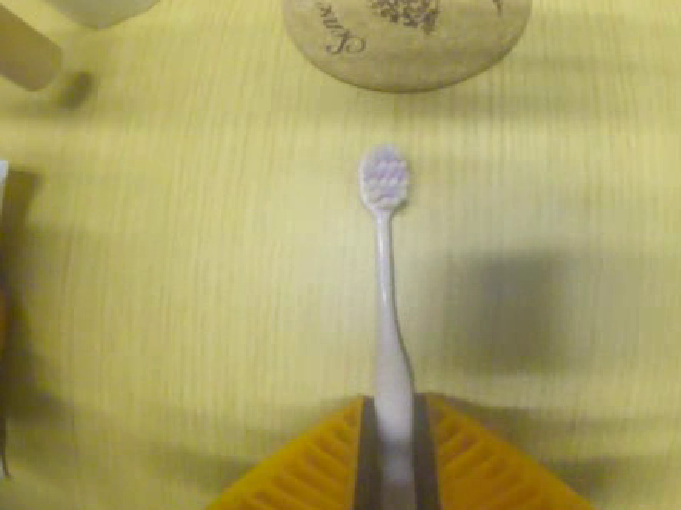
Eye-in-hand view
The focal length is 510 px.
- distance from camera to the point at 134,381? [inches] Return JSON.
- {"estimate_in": 5.8}
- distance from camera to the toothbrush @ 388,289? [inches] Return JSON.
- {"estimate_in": 5.2}
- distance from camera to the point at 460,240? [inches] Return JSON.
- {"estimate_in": 5.1}
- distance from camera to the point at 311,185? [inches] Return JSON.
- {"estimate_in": 5.5}
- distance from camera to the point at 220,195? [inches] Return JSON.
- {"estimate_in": 5.7}
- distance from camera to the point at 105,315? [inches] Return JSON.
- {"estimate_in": 5.9}
